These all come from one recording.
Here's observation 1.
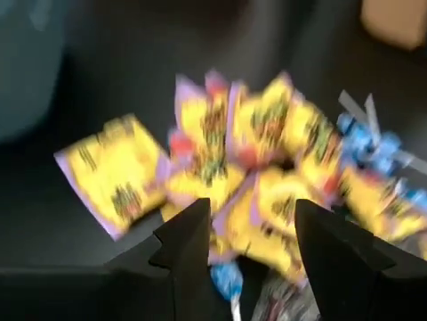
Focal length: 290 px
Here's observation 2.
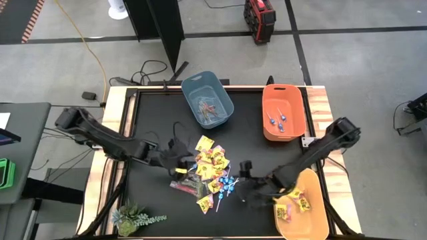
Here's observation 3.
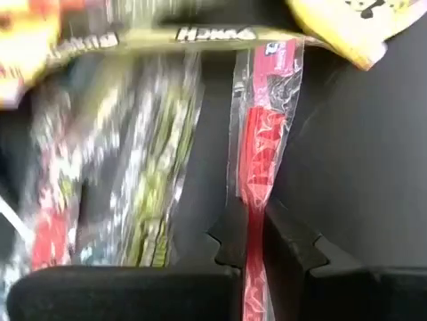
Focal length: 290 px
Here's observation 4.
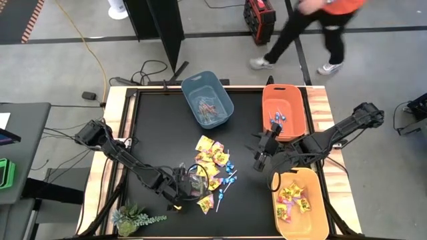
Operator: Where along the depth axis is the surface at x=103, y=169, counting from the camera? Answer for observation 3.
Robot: 12.1 cm
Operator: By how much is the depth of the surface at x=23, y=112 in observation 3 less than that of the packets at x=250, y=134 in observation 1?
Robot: 10.2 cm
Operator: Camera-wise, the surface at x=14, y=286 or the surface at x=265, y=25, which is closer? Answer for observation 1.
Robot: the surface at x=14, y=286
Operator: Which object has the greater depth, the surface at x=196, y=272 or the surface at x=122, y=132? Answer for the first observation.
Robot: the surface at x=122, y=132
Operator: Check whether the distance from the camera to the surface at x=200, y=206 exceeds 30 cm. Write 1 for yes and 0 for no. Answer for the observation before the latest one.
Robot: 0
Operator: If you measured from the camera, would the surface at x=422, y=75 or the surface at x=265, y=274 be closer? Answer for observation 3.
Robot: the surface at x=265, y=274
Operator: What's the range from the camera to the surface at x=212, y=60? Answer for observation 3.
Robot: 12.5 cm
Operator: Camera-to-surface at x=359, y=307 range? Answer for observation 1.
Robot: 6.2 cm
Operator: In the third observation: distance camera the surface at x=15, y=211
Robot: 12.2 cm
